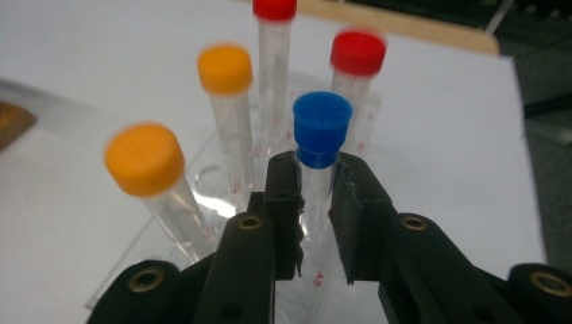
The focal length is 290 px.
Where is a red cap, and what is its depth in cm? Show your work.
Position in the image: (358, 47)
Edges: (331, 48), (383, 57)
Size in pixels = √((383 - 331)² + (57 - 48)²) = 53 px
True size ≈ 2.0 cm
Distance from the camera = focal length · true size / size in pixels = 290 · 2.0 / 53 = 10.9 cm
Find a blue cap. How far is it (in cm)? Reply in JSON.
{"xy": [323, 110], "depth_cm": 6.7}
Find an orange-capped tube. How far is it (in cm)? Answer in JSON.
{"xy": [143, 154], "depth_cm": 8.2}
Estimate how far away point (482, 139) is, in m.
0.255
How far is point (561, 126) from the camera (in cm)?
108.8
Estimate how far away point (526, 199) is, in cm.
21.9
